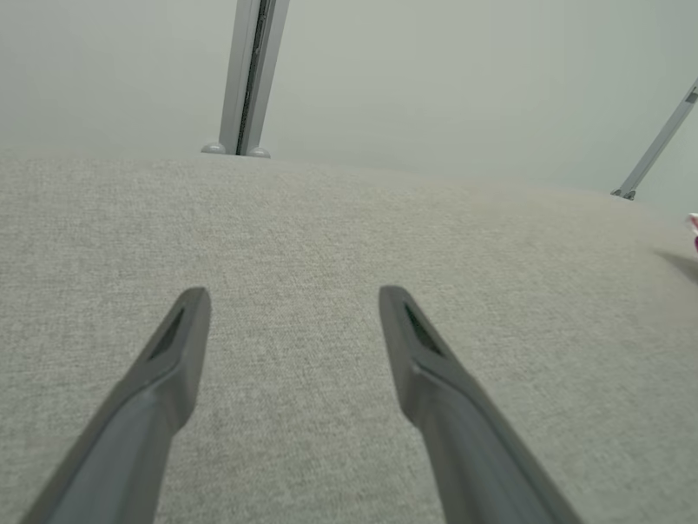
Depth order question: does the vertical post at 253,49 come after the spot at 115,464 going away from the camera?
Yes.
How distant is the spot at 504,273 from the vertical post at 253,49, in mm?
501 mm.
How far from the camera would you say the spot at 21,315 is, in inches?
5.3 in.
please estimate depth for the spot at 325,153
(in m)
0.724 m.
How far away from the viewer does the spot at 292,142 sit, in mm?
690 mm.
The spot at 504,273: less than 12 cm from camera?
No.
